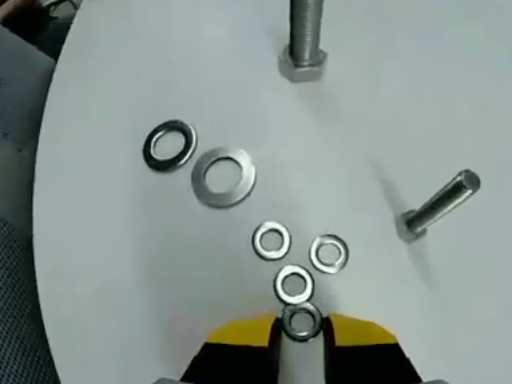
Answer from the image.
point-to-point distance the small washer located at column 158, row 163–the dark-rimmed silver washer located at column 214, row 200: 44 mm.
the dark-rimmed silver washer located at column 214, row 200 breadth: 36 mm.
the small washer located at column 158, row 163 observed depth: 154 mm.
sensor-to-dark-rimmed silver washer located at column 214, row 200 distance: 145 mm.
